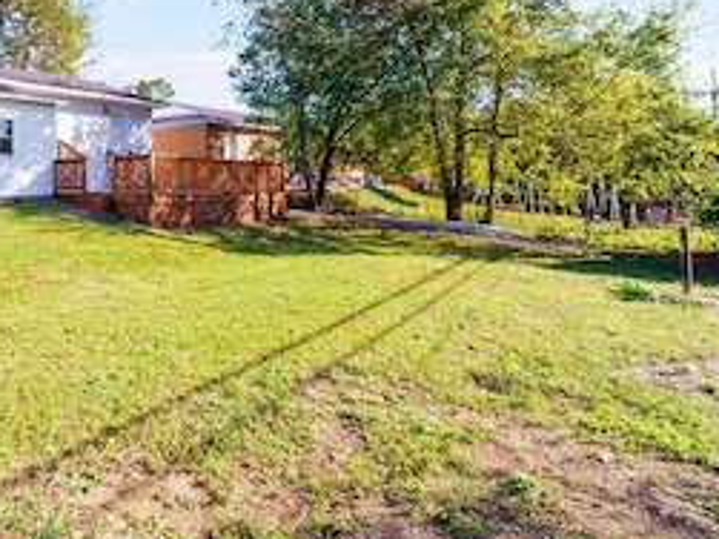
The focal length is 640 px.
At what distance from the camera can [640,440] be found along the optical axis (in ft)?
15.7

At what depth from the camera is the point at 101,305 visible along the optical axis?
637 centimetres

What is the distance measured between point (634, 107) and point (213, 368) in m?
14.2

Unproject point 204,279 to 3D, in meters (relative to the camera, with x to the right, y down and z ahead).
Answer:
(-2.12, 0.14, 8.27)

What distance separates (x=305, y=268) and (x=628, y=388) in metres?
5.06

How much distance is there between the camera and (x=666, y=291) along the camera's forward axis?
33.4ft

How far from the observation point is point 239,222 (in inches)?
572

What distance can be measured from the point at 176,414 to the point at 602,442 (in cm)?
258

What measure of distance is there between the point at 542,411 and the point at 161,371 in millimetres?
2612

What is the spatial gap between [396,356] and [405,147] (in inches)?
522

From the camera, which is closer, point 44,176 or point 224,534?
point 224,534

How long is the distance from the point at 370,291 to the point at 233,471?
5061 mm

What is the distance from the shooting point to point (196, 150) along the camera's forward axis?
20.3 meters

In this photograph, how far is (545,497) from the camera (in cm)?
386

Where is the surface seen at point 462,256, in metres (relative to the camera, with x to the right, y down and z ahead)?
(1.50, -0.33, 12.55)

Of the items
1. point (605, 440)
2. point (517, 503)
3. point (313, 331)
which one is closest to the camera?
point (517, 503)

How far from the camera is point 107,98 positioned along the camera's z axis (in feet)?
52.8

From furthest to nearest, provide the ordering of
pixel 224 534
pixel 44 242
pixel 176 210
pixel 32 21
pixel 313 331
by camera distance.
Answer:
1. pixel 32 21
2. pixel 176 210
3. pixel 44 242
4. pixel 313 331
5. pixel 224 534

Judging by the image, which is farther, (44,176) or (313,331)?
(44,176)

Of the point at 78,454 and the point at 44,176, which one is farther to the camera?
the point at 44,176

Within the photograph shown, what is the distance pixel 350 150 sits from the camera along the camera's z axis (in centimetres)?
1858

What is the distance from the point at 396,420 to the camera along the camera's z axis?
456 cm

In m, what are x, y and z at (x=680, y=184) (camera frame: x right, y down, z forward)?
(7.09, -2.29, 18.65)
